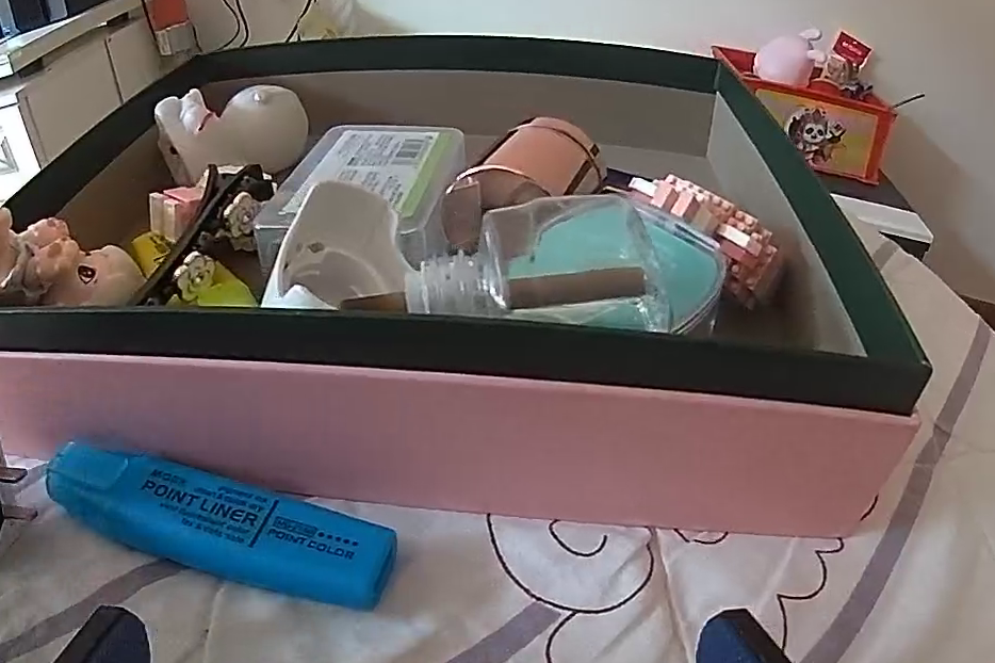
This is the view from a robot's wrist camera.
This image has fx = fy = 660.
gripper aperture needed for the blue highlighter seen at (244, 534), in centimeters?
2.4
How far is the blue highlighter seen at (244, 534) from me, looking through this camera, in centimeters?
15.0
